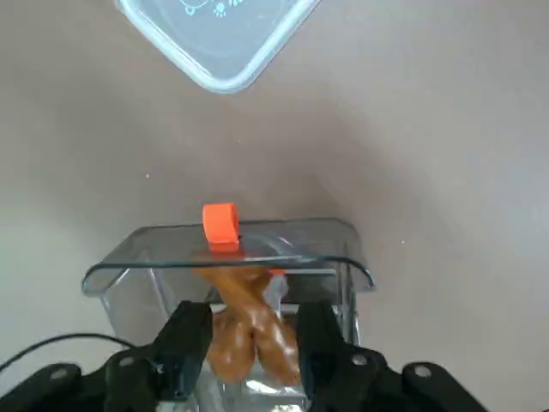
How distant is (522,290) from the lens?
0.944ft

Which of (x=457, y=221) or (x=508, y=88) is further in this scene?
(x=457, y=221)

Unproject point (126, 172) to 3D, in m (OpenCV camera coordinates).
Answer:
(-0.131, -0.032, 0.287)

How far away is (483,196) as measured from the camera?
257 mm

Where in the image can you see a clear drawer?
(339,257)

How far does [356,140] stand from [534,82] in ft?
0.395

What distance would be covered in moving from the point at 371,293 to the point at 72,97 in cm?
30.7

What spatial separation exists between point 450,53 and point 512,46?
3.7cm

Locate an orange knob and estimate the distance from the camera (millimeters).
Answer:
(221,224), 152 millimeters

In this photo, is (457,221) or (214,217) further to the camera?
(457,221)

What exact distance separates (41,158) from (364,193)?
0.282 m

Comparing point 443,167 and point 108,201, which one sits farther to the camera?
point 108,201

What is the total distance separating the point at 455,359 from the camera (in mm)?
331

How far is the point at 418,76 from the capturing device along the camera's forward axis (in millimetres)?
226

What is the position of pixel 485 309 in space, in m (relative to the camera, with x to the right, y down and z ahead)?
(0.191, 0.091, 0.301)

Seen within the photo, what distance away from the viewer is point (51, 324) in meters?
0.384

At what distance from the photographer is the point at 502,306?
0.298 meters

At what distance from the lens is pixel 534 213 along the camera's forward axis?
257 mm

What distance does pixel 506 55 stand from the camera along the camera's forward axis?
21.4 centimetres
